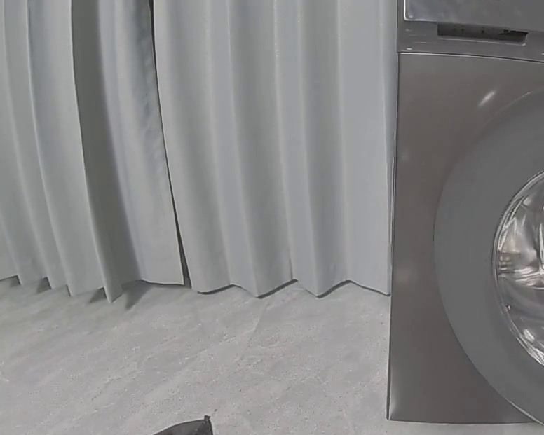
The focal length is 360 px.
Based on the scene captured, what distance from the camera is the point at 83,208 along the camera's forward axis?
1.12 m

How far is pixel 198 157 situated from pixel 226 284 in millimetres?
442

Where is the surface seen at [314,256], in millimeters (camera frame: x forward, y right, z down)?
(1132, 129, 120)

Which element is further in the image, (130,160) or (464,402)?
(130,160)

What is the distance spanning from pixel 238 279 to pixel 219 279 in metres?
0.07

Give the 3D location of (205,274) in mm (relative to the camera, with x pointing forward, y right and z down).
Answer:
(1258, -228, 192)

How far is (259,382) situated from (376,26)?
0.96 metres

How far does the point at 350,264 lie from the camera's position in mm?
1168

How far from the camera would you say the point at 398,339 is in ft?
1.91

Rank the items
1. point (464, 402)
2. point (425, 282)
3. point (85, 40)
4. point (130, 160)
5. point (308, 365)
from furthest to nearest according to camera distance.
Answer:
point (130, 160) > point (85, 40) > point (308, 365) > point (464, 402) > point (425, 282)

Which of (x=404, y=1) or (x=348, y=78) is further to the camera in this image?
(x=348, y=78)

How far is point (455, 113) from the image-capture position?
43.6cm

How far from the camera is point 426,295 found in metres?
0.54

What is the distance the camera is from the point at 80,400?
0.86 metres

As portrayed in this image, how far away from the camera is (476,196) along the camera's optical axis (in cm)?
43.8

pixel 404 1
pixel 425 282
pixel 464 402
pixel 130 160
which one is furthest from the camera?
pixel 130 160

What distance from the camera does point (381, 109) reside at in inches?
36.80

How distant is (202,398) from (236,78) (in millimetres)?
829

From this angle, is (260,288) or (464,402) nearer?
(464,402)

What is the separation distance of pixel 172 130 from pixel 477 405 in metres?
1.07

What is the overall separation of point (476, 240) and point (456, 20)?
0.30 metres

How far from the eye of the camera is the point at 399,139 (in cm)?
47.4

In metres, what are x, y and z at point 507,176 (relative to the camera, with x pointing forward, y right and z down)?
(0.419, 0.311, -0.060)
